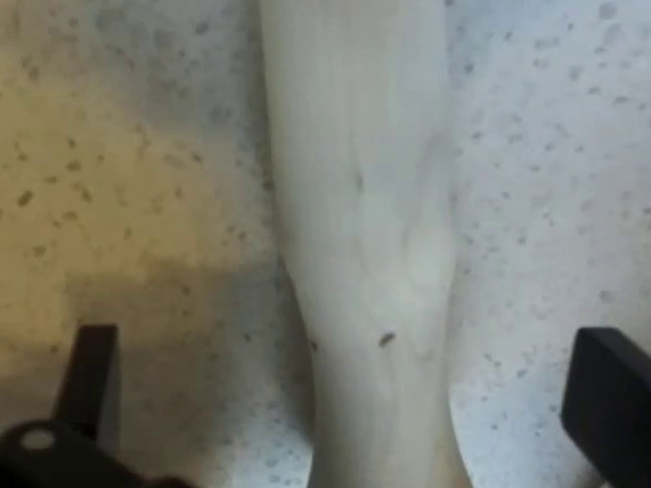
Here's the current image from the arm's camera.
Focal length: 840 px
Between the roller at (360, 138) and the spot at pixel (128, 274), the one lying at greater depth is the spot at pixel (128, 274).
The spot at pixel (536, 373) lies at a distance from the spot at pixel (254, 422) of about 3.3 inches.
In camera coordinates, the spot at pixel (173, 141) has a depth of 7.4 inches.
